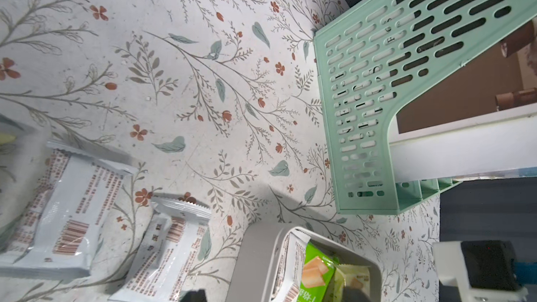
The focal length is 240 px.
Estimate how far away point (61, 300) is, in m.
0.160
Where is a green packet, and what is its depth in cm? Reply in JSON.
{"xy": [318, 269], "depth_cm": 26.5}
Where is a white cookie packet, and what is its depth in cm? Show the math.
Location: (178, 226)
Edge pixels: (137, 251), (188, 273)
Apparent size = √((188 - 137)² + (273 - 251)²) = 56 px
Real size ≈ 4.2 cm
Depth = focal length × real size / apparent size = 240 × 4.2 / 56 = 18.0 cm
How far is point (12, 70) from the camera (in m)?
0.157
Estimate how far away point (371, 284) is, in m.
0.313
